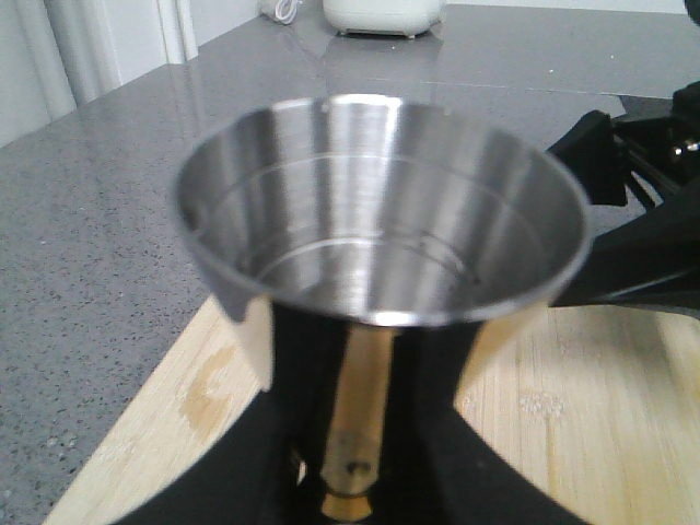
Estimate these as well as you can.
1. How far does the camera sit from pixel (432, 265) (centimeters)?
9.4
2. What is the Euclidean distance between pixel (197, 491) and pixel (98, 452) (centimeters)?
19.3
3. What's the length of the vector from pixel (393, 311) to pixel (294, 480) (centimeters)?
3.4
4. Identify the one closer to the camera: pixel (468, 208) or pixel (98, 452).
pixel (468, 208)
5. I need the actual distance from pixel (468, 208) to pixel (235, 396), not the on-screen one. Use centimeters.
19.8
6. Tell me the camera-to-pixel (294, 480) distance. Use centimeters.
7.2
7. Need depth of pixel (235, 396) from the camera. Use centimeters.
25.5
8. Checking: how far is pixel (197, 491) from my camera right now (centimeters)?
6.7
